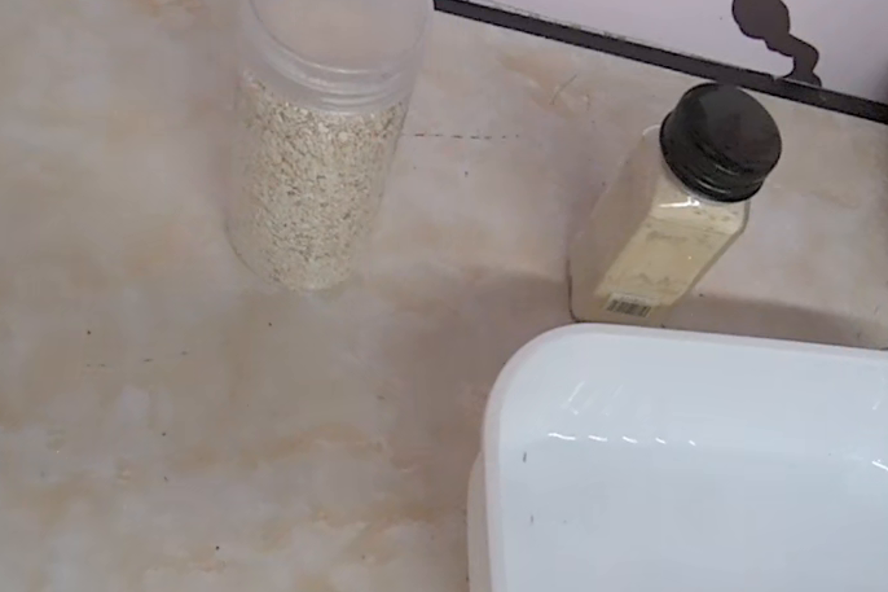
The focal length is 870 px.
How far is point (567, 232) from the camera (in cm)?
41.8
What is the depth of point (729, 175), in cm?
31.3
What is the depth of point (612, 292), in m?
0.37
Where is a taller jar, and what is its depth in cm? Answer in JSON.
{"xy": [324, 121], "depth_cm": 29.1}
